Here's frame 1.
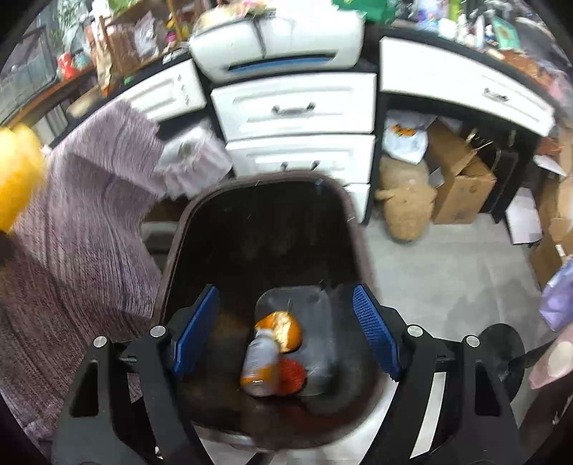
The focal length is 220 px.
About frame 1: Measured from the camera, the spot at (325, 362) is 37.1 centimeters away.
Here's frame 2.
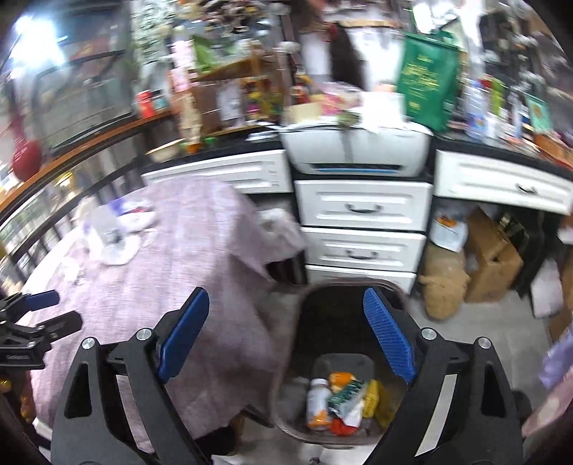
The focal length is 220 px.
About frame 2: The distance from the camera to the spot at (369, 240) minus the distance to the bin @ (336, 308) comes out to 27.7 centimeters.
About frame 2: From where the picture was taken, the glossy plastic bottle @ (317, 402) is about 39.0 centimeters away.
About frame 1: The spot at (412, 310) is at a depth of 62.3 centimeters.
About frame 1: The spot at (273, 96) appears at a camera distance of 48.9 centimeters.
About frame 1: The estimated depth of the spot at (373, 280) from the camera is 17.3 centimeters.
